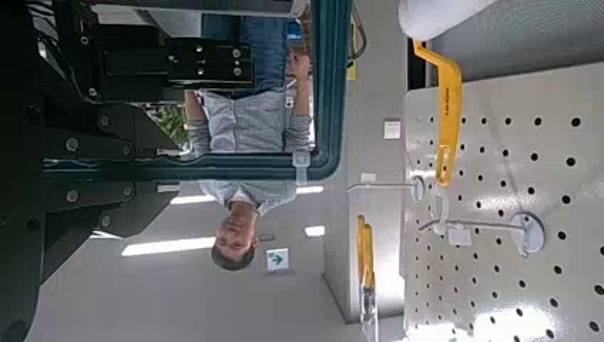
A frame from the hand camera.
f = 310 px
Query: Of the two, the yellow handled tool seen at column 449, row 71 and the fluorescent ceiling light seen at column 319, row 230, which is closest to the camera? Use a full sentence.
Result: Of the yellow handled tool seen at column 449, row 71 and the fluorescent ceiling light seen at column 319, row 230, the camera is closer to the yellow handled tool.
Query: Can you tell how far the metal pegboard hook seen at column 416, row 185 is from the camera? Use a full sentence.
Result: The scene depth at the metal pegboard hook seen at column 416, row 185 is 43.4cm.
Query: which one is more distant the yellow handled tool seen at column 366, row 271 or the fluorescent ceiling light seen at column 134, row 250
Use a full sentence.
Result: Measured from the camera, the farther of the yellow handled tool seen at column 366, row 271 and the fluorescent ceiling light seen at column 134, row 250 is the fluorescent ceiling light.
